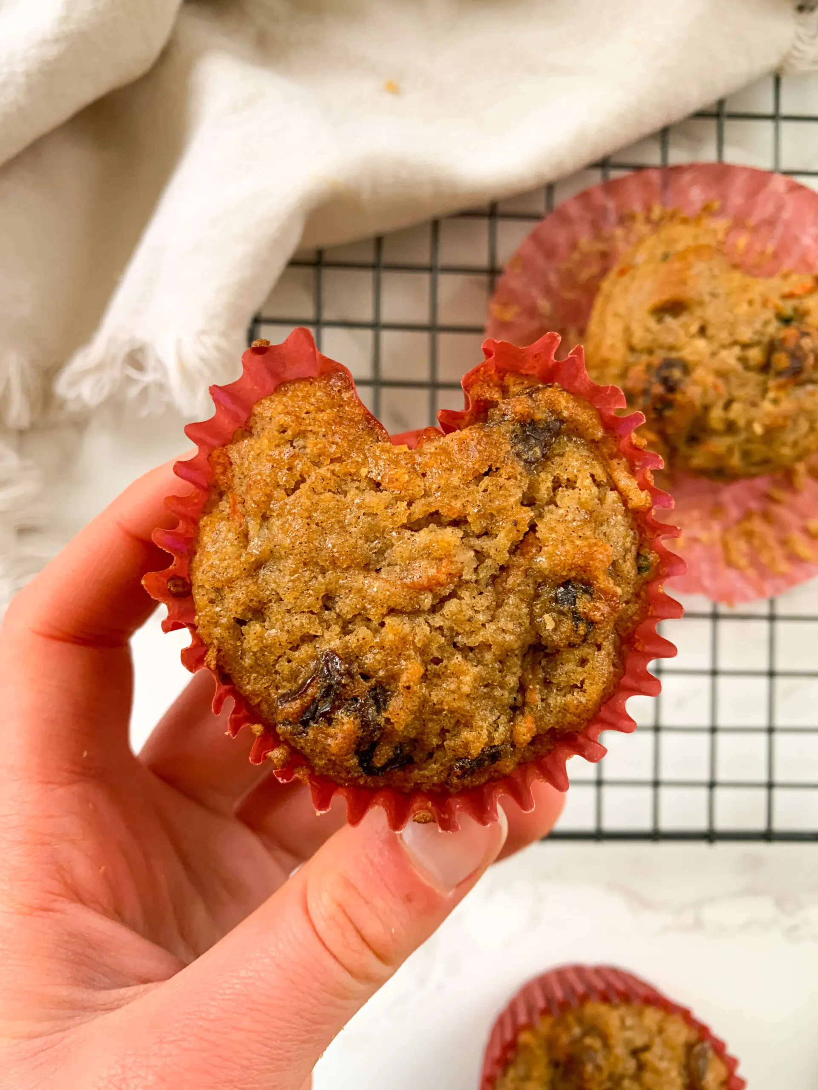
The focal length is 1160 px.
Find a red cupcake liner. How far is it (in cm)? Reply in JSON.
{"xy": [496, 360], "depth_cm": 14.9}
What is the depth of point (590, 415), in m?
0.15
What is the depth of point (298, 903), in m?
0.15
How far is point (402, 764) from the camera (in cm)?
14.4
